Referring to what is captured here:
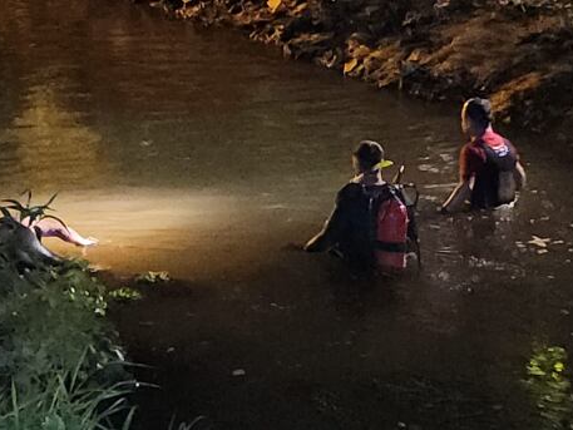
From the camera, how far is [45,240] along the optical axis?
915cm

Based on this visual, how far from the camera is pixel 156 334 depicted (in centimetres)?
732

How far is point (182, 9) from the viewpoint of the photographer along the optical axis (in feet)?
79.7

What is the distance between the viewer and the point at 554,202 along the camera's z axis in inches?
390

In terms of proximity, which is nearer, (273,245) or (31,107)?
(273,245)

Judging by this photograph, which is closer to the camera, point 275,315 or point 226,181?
point 275,315

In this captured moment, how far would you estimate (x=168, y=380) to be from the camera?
6678mm

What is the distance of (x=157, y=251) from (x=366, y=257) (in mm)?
1698

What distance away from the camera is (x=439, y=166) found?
11.3 meters

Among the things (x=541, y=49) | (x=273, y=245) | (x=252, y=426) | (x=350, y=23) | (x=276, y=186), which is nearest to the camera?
(x=252, y=426)

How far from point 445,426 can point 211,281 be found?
8.79 feet

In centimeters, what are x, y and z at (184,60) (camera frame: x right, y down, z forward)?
(-161, -244, 1849)

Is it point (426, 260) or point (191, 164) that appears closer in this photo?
point (426, 260)

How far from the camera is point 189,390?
654cm

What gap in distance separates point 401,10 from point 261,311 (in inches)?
450

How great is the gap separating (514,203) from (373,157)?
2329 mm

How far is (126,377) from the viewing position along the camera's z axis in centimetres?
650

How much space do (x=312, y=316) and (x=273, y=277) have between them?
81cm

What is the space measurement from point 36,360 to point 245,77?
11.7 meters

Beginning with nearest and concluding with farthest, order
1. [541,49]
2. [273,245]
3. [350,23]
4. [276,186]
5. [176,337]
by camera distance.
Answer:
1. [176,337]
2. [273,245]
3. [276,186]
4. [541,49]
5. [350,23]

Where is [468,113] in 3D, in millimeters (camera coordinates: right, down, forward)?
(1474, -824, 9385)

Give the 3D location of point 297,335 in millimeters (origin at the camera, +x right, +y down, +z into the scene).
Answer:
(70, 750, 7249)

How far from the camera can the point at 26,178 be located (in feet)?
37.1
